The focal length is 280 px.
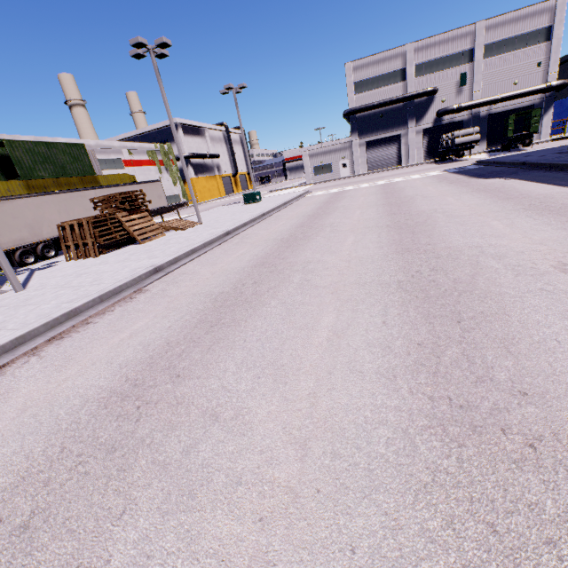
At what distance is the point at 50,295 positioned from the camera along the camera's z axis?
8070 millimetres

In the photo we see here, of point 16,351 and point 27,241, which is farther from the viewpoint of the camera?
point 27,241

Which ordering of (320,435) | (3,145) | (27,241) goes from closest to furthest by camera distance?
(320,435) < (27,241) < (3,145)

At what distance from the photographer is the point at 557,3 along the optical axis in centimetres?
3266

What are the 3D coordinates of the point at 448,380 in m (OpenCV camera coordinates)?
(1.65, 0.96, 2.84)

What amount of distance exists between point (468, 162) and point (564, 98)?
3542 cm

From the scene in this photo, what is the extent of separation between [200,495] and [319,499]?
0.94 m

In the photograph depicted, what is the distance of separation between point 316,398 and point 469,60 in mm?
51206

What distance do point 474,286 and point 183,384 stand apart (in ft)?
15.0

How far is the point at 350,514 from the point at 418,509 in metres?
0.45

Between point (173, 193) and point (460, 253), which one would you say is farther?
point (173, 193)

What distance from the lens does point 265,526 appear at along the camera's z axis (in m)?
1.94

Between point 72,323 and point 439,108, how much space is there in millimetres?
49366

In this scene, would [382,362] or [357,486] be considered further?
[382,362]

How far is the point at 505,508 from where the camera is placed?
1.79 metres

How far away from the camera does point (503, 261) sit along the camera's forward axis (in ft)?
17.1

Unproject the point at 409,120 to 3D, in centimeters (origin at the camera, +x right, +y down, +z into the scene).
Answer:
(1803, -2351, 4078)

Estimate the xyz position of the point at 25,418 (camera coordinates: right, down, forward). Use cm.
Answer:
(-322, 167, 354)

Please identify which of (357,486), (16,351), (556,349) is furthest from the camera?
(16,351)

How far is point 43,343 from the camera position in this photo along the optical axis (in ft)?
18.3

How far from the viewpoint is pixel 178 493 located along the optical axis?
7.48ft

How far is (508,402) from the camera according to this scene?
8.15 ft

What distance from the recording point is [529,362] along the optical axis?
286cm
